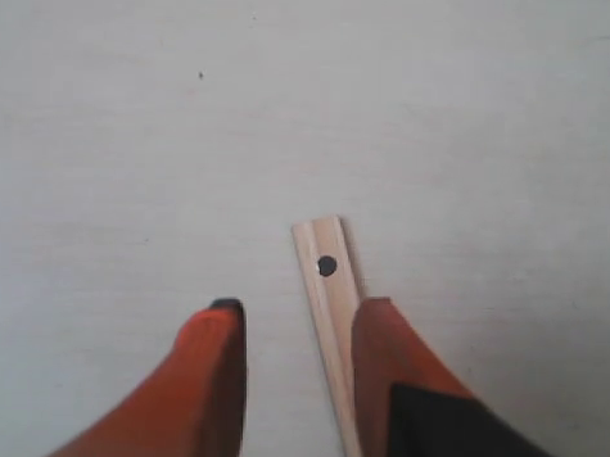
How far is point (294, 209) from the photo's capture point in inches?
9.46

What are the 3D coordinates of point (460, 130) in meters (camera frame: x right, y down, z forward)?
(0.064, -0.040, 0.259)

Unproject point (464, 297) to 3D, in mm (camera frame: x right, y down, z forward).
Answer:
(61, 26, 247)

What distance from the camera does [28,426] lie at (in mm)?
213

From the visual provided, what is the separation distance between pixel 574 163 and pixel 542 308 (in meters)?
0.063

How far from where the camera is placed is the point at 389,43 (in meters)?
0.260

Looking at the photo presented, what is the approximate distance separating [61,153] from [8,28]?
5.3cm

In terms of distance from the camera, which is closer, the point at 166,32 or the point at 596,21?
the point at 166,32

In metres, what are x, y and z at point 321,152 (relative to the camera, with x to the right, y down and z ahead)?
(0.007, -0.030, 0.246)

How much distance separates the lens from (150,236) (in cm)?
22.9

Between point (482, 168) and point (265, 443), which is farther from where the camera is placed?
point (482, 168)

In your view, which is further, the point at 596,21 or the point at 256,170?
the point at 596,21

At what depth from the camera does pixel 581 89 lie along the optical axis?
0.272 meters

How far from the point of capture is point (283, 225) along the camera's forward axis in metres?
0.239

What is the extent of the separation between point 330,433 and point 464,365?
0.184 feet

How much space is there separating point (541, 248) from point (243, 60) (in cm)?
14.0

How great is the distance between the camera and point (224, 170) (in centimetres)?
23.8

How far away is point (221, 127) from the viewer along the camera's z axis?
0.241 meters

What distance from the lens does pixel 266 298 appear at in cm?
23.3

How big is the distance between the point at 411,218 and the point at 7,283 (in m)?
0.148

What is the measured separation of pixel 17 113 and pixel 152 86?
0.049 meters
